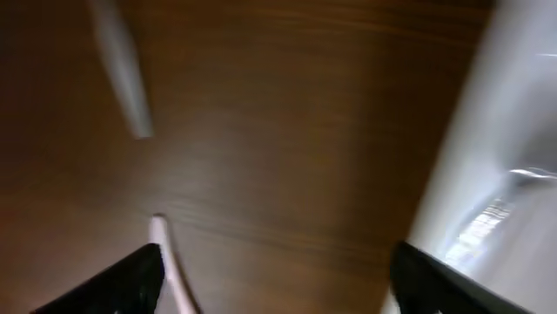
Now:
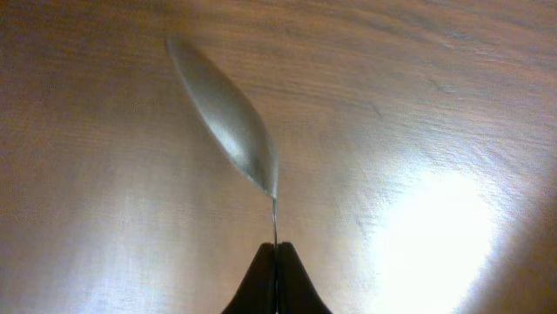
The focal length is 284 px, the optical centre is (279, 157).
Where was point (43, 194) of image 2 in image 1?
[44, 84]
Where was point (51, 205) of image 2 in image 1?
[49, 91]
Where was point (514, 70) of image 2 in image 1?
out of view
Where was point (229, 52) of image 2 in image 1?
out of view
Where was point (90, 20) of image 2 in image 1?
out of view
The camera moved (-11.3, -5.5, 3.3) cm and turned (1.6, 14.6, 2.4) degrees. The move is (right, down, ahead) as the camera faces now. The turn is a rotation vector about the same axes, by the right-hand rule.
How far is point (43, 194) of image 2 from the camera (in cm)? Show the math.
In image 1: (44, 84)
Lens distortion: small
Corrected for the turn = (44, 84) rotated by (-1.6, -14.6, -2.4) degrees = (-116, 85)
Disparity in x = -116 − 43 = -159 px
Pixels from centre = -116 − 279 = -395 px
Depth = (focal length × move right − pixels from centre × move ahead) / disparity = (284 × (-11.3) − (-395) × 3.3) / (-159) = (-3209.2 − (-1303.5)) / (-159) = -1905.7 / (-159) = 12.0 cm
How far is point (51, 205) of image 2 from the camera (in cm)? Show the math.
In image 1: (49, 91)
Lens distortion: small
Corrected for the turn = (49, 91) rotated by (-1.6, -14.6, -2.4) degrees = (-107, 95)
Disparity in x = -107 − 51 = -158 px
Pixels from centre = -107 − 279 = -386 px
Depth = (focal length × move right − pixels from centre × move ahead) / disparity = (284 × (-11.3) − (-386) × 3.3) / (-158) = (-3209.2 − (-1273.8)) / (-158) = -1935.4 / (-158) = 12.2 cm
